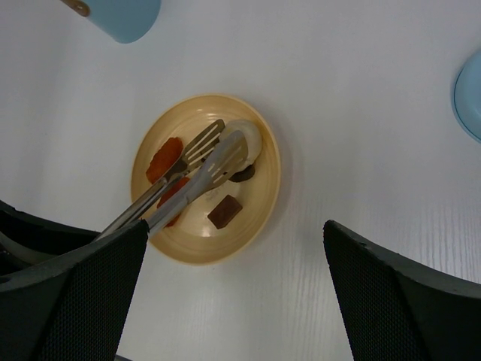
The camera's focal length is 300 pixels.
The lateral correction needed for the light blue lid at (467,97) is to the right.
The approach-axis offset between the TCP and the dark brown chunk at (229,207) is 107 mm.
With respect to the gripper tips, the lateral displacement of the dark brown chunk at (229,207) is 8 mm to the left.
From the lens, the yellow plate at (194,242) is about 348 mm away.
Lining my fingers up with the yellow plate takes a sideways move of 51 mm to the left.
